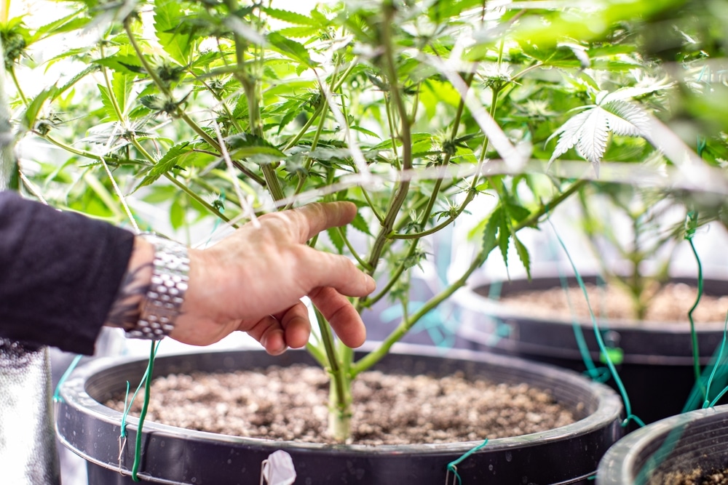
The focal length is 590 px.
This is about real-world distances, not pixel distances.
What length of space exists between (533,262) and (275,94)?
1.89m

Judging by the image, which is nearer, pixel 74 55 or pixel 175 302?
pixel 175 302

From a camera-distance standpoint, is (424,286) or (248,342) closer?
(248,342)

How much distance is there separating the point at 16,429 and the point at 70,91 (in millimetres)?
335

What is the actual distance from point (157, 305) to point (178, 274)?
25 mm

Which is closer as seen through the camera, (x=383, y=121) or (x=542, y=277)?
(x=383, y=121)

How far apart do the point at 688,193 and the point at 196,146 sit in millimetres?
353

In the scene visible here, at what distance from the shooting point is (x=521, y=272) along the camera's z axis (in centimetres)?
179

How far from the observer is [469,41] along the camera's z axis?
1.26 ft

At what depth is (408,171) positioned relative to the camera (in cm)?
37

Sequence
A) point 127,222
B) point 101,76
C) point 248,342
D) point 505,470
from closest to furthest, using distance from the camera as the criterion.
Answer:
point 505,470, point 101,76, point 127,222, point 248,342

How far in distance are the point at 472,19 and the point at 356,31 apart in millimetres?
104

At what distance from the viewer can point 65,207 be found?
2.17 ft

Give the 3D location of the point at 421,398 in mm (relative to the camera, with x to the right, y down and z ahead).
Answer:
(78, 211, 798)

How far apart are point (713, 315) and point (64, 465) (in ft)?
4.50

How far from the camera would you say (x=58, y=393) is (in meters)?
0.60

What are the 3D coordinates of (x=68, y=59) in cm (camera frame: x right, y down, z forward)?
(-28, -17, 55)

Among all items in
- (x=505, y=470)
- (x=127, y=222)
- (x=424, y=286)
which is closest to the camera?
(x=505, y=470)

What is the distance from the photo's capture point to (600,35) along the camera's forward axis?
41cm

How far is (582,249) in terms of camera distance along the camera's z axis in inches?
74.5

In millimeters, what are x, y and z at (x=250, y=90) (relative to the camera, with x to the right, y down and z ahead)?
(-74, -99, 385)

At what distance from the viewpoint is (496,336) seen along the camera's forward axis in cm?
109

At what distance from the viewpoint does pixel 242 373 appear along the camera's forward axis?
89 cm
